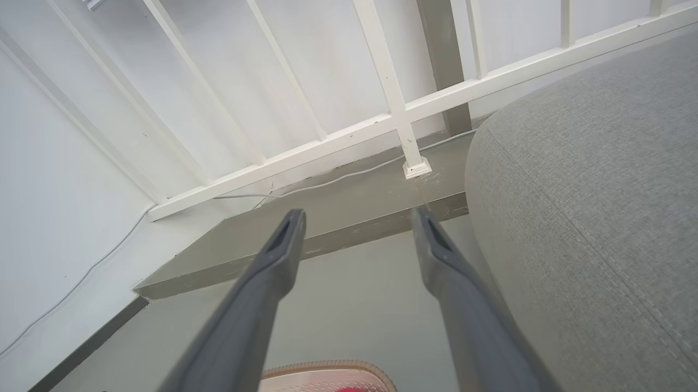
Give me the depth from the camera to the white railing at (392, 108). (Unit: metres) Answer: 0.625 m
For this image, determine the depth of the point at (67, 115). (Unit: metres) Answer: 0.665 m
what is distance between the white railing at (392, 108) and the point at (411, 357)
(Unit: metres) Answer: 0.511 m
